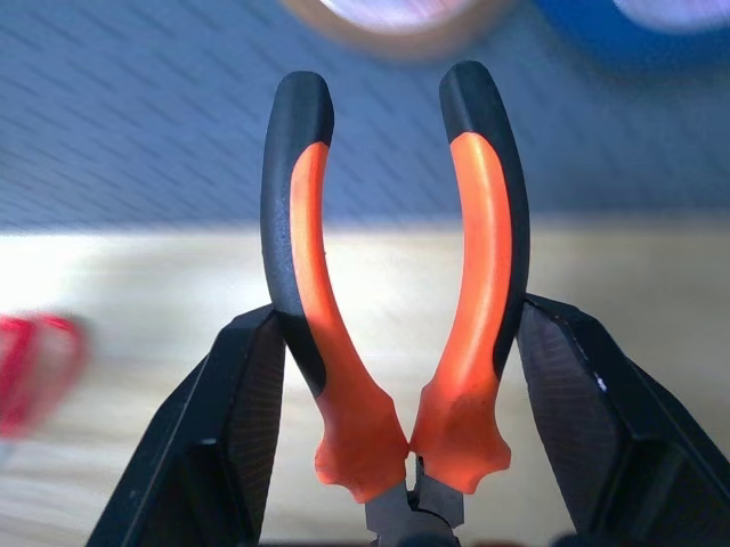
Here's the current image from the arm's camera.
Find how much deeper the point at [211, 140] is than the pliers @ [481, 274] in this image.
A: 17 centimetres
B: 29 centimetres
A
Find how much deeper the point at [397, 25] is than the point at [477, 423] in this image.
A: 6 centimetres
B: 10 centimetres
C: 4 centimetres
B
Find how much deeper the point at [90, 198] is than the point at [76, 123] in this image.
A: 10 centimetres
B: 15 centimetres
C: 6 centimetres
C
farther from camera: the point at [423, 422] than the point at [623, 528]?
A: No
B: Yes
B
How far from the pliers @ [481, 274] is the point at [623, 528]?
5 centimetres
